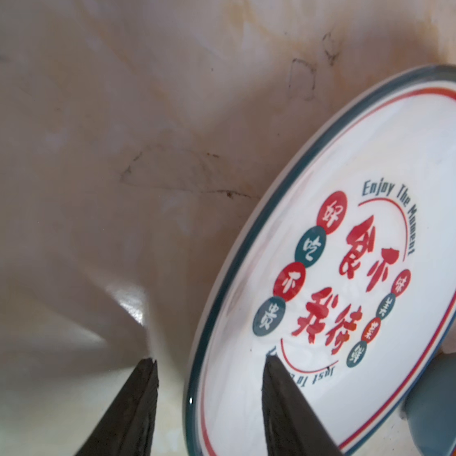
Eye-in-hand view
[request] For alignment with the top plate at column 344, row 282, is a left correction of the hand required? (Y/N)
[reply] N
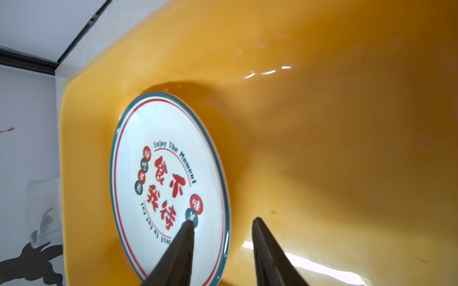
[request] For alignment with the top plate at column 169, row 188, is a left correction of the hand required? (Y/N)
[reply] Y
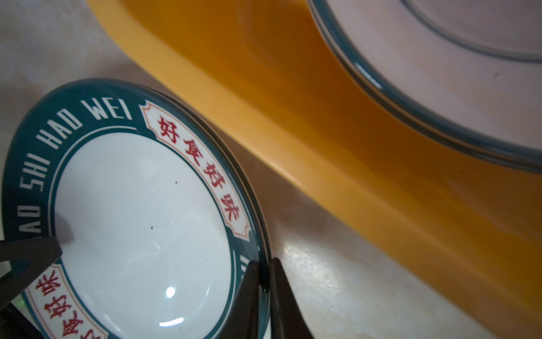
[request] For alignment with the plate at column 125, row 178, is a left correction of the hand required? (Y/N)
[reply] Y
